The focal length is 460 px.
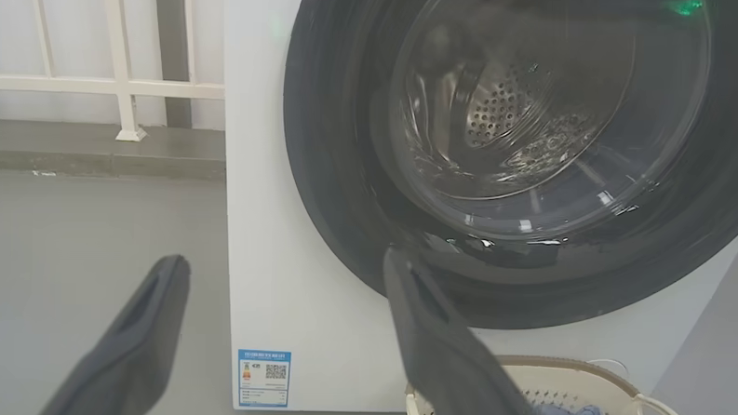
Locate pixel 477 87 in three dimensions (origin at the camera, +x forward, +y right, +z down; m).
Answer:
(0.487, 0.108, -0.122)

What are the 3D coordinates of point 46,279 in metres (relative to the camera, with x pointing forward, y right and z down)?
(0.796, -0.619, 0.140)

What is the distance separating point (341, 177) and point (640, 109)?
31.7 centimetres

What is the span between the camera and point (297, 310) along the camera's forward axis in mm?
534

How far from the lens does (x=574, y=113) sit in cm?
51.9

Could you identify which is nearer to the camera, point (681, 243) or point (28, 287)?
point (681, 243)

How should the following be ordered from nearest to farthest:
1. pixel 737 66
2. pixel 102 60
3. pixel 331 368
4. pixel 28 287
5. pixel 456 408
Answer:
pixel 456 408 → pixel 737 66 → pixel 331 368 → pixel 28 287 → pixel 102 60

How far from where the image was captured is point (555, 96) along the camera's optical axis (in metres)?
0.506

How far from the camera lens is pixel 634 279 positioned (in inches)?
20.84

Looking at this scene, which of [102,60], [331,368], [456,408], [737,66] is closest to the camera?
[456,408]

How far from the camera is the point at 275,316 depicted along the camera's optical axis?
1.750 feet

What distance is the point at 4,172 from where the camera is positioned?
3.749ft

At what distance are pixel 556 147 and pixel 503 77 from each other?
106 millimetres

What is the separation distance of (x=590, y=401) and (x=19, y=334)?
0.859 metres

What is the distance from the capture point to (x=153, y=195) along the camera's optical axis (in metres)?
1.144

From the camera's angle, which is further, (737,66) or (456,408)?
(737,66)

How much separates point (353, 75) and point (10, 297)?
2.506ft

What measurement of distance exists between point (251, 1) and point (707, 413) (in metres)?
0.895

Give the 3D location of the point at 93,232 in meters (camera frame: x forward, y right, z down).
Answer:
(0.956, -0.620, 0.056)

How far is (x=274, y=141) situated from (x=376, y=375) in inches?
13.55

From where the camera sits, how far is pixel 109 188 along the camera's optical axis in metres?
1.148

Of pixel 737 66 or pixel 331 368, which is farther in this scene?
pixel 331 368

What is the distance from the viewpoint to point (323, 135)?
418 millimetres
